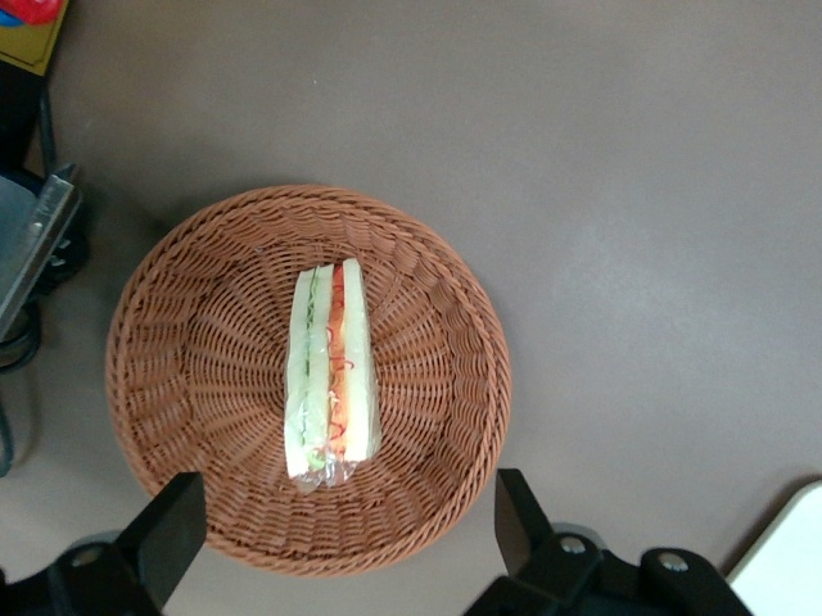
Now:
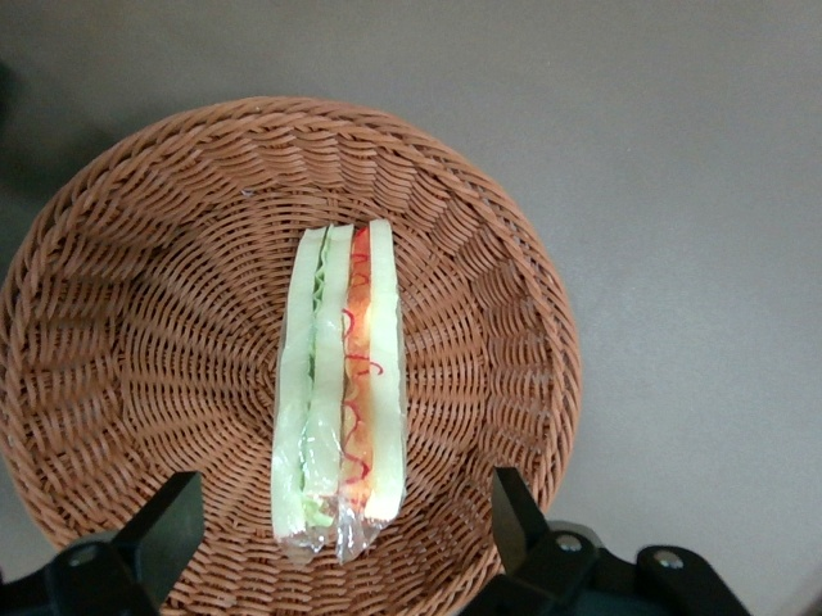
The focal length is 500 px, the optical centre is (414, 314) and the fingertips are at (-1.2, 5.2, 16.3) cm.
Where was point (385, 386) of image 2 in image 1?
[356, 376]
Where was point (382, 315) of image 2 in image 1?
[352, 327]
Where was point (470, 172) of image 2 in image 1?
[405, 220]
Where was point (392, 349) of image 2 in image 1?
[360, 350]
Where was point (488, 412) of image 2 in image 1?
[455, 389]
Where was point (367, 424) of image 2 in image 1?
[343, 401]
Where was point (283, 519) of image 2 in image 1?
[294, 466]
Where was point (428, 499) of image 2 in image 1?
[419, 459]
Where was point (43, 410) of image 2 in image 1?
[141, 416]
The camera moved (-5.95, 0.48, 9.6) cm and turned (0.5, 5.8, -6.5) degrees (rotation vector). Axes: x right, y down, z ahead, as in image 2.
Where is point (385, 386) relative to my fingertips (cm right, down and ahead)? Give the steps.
In image 1: (356, 376)
Lens distortion: small
Without the rotation = (356, 376) rotated by (-0.5, -5.8, 6.5) degrees = (297, 372)
Disparity in x = 297 - 385 = -88 px
Pixels from centre = 297 - 414 = -117 px
Depth = (focal length * move right - pixels from centre * move ahead) / disparity = (500 * (-5.95) - (-117) * 9.6) / (-88) = (-2975 - (-1123.2)) / (-88) = -1851.8 / (-88) = 21.0 cm
Right of the camera = (x - centre x) * depth / focal length = (385 - 414) * 21.0 / 500 = -1.2 cm
Down from the camera = (y - centre y) * depth / focal length = (386 - 314) * 21.0 / 500 = 3.0 cm
From the fingertips = (right, down, depth) - fingertips = (-1.2, 3.0, 21.0) - (-1.2, 5.2, 16.3) = (0.0, -2.2, 4.7) cm
Between the fingers? no
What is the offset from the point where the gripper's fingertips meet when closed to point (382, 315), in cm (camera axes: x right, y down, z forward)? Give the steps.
In image 1: (352, 327)
Lens distortion: small
Without the rotation = (352, 327) rotated by (-0.5, -5.8, 6.5) degrees = (299, 321)
Disparity in x = 299 - 382 = -83 px
Pixels from centre = 299 - 414 = -115 px
Depth = (focal length * move right - pixels from centre * move ahead) / disparity = (500 * (-5.95) - (-115) * 9.6) / (-83) = (-2975 - (-1104)) / (-83) = -1871 / (-83) = 22.5 cm
Right of the camera = (x - centre x) * depth / focal length = (382 - 414) * 22.5 / 500 = -1.4 cm
Down from the camera = (y - centre y) * depth / focal length = (315 - 314) * 22.5 / 500 = 0.0 cm
From the fingertips = (right, down, depth) - fingertips = (-1.4, 0.0, 22.5) - (-1.2, 5.2, 16.3) = (-0.2, -5.2, 6.2) cm
Between the fingers? no
